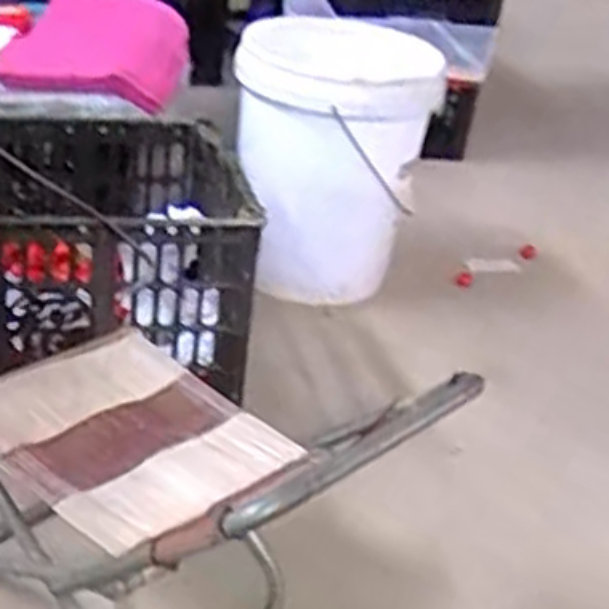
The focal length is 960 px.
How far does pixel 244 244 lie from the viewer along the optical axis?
3.519 ft

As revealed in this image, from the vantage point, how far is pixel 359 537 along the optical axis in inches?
41.79

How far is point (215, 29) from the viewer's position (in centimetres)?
238.7

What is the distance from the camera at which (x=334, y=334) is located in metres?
1.467

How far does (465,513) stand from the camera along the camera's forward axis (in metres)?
1.175

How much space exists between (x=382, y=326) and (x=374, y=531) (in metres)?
0.494

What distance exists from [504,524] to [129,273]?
0.541 meters

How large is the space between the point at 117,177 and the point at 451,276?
623 mm

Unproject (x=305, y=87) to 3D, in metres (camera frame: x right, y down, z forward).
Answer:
(-0.001, -0.296, 1.359)

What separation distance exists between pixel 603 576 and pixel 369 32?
897 mm

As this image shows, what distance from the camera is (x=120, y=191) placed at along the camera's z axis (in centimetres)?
140.2

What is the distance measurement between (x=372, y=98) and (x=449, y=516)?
0.569 meters

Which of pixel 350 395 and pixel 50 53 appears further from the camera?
pixel 50 53

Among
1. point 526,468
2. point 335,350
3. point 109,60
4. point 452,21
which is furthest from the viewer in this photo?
point 452,21

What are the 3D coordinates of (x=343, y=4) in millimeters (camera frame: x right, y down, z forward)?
(76, -601, 2020)

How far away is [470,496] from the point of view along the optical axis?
3.949ft

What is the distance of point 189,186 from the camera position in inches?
52.52

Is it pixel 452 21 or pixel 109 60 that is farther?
pixel 452 21

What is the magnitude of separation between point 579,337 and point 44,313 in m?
0.845

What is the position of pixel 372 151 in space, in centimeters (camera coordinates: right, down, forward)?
(9.6, -21.6, 140.9)

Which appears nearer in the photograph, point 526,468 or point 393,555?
point 393,555

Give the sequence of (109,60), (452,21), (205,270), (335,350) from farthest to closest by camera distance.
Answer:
(452,21) > (109,60) > (335,350) > (205,270)

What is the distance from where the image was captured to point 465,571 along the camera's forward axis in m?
1.070
